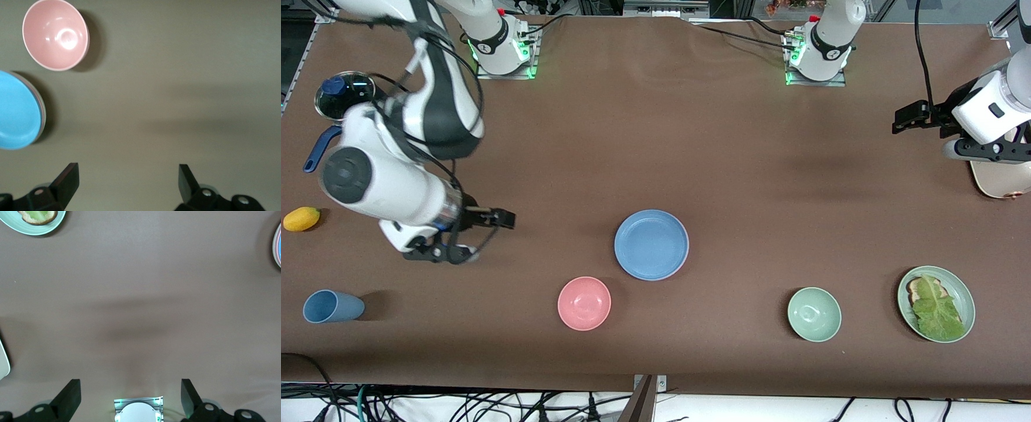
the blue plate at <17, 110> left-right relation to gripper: Left
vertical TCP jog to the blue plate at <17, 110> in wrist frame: Up by 2 cm
